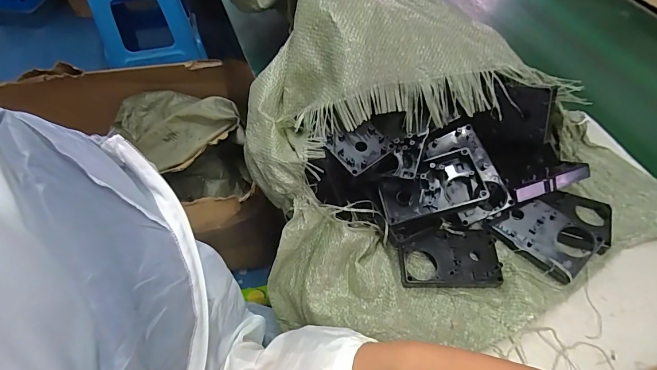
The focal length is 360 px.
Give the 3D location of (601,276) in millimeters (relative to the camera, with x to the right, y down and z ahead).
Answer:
(291, 97, 383)

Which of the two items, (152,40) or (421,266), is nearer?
(421,266)

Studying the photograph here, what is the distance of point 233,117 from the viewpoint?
108.5 centimetres

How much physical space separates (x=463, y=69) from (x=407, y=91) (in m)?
0.07

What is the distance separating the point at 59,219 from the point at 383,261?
0.28 m

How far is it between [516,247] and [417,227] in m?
0.12

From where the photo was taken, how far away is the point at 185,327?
0.27 m

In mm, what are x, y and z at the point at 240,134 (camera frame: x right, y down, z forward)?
(-259, -150, 1063)

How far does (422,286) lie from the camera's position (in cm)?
37.3

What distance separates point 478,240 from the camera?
38.7cm

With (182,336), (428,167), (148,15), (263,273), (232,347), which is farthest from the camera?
(148,15)

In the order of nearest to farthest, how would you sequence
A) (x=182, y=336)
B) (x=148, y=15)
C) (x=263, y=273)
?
(x=182, y=336)
(x=263, y=273)
(x=148, y=15)

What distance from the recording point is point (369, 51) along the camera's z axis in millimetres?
364

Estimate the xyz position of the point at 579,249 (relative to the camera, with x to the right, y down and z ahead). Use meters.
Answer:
(0.281, 0.072, 0.402)

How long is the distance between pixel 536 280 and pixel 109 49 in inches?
72.28

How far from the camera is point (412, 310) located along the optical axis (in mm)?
357

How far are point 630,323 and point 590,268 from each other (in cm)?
5.9

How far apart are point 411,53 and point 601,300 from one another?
12.69 inches

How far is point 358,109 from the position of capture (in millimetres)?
366

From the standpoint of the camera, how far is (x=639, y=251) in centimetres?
40.0

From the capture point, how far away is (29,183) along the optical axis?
0.20 meters

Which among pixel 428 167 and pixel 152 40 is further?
pixel 152 40

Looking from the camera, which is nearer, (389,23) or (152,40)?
(389,23)
